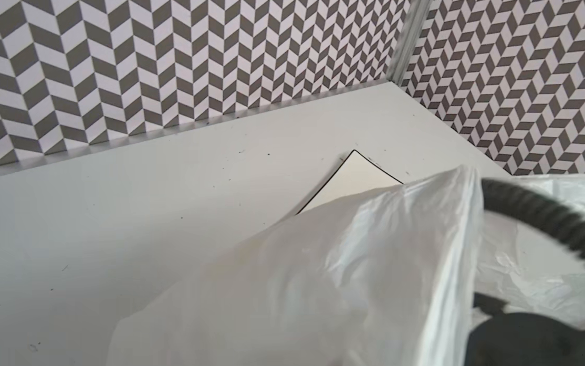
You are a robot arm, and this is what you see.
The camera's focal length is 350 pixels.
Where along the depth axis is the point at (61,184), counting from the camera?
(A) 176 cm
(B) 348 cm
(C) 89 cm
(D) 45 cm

D

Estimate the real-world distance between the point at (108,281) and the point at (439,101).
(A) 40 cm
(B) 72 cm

B

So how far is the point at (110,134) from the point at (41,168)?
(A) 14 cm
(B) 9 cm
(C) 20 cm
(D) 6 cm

B

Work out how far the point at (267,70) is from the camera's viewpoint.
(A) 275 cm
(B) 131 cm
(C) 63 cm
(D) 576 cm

C

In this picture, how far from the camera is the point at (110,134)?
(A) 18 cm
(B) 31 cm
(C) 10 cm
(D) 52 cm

D

